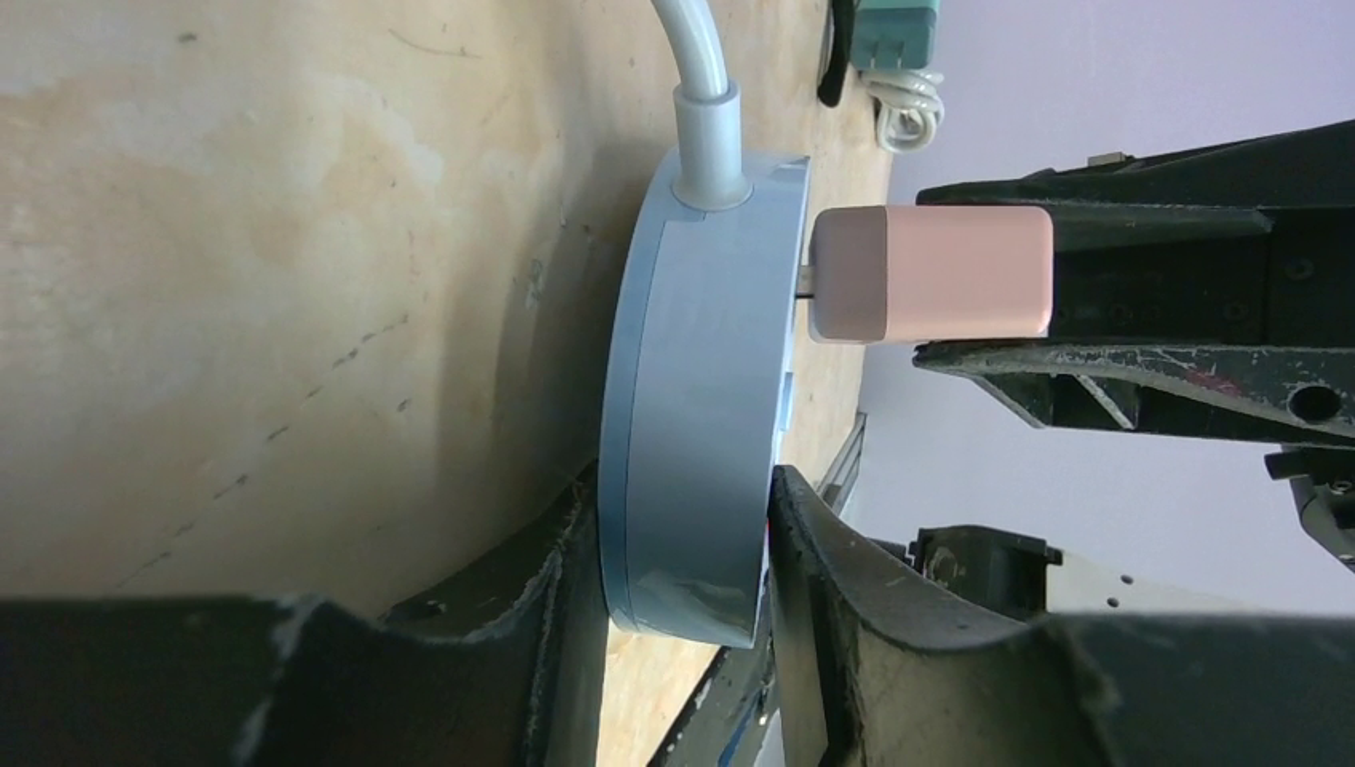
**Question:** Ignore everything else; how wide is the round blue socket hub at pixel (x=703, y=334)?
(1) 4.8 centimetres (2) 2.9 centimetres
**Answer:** (2)

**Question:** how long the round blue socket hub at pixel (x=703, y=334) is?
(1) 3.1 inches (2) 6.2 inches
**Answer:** (1)

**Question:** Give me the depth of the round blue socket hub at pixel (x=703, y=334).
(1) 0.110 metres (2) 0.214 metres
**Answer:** (1)

